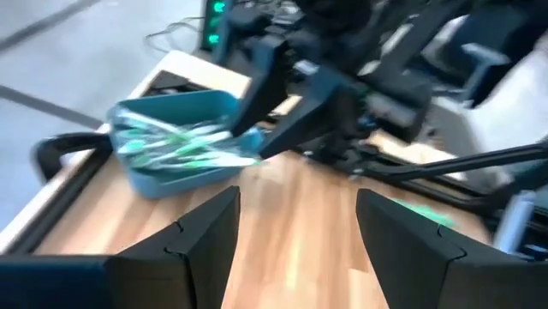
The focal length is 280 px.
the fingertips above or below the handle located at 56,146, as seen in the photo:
below
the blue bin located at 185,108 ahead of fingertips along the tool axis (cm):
36
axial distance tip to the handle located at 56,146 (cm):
26
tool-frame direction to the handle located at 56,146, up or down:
down
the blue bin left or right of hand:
left
